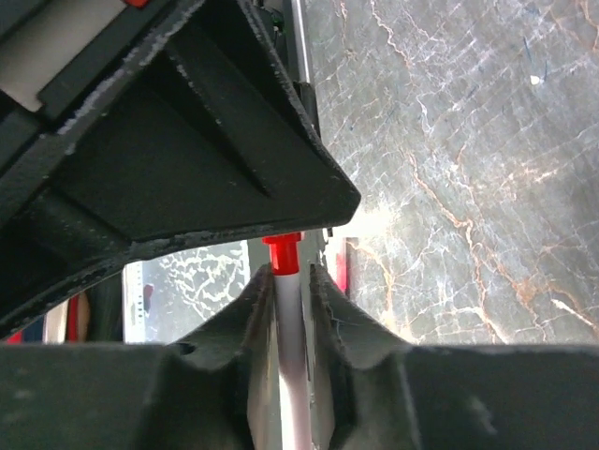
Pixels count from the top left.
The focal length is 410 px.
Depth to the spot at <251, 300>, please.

About 10.5 cm.

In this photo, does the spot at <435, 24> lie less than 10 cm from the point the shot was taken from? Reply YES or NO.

NO.

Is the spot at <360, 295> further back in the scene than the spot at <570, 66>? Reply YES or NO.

YES.

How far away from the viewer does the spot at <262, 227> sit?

About 11.0 cm.

